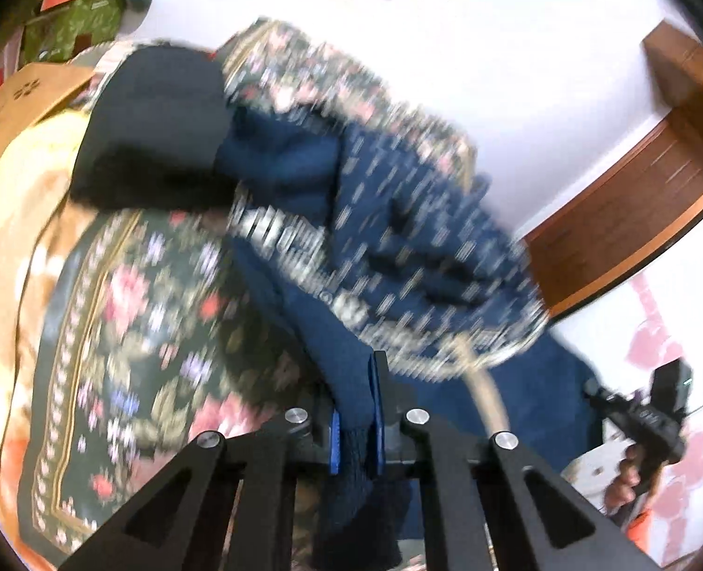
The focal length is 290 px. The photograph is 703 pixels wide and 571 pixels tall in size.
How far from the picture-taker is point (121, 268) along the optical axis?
208mm

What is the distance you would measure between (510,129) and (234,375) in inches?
74.41

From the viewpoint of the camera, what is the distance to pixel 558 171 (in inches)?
62.73

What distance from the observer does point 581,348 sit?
978 mm

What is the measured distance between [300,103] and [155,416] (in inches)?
20.11

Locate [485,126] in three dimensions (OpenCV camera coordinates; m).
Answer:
(0.785, -0.949, 1.374)

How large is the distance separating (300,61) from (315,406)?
0.627 metres

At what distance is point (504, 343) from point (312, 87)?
55.0 cm

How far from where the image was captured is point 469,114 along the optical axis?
132.0 centimetres

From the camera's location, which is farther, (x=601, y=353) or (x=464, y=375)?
(x=601, y=353)

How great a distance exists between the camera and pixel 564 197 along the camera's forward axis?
1750mm

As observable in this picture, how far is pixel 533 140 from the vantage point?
1407 mm

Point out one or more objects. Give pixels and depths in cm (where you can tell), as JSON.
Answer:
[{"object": "cardboard box", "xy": [26, 95]}, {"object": "floral bedspread", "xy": [148, 314], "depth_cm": 20.5}, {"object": "navy garment", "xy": [428, 249], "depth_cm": 25.6}, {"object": "black cloth", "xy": [152, 127], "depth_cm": 19.7}, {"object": "wooden door", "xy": [639, 198]}]

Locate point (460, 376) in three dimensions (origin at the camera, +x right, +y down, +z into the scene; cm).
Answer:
(9.4, 7.9, 22.7)

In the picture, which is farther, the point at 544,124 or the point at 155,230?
the point at 544,124

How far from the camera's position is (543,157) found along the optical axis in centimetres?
151.2

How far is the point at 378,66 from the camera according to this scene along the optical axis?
1.113 meters

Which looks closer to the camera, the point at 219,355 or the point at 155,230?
the point at 219,355
